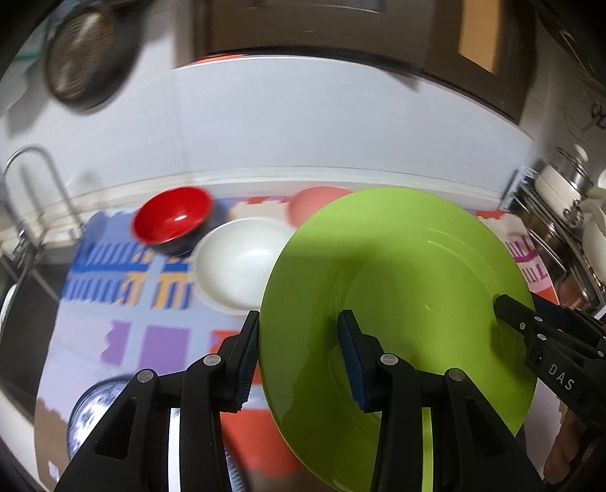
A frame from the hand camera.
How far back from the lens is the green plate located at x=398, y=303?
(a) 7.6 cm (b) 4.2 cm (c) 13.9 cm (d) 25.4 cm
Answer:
(c)
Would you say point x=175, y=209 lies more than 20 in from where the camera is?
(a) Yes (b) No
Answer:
(b)
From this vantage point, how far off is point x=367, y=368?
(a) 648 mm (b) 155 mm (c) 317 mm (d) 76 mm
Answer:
(d)
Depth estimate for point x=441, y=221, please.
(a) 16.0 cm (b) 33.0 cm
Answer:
(a)
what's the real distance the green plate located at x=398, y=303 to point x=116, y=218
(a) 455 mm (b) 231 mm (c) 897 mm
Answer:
(a)
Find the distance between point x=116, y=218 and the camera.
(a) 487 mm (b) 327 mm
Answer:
(b)
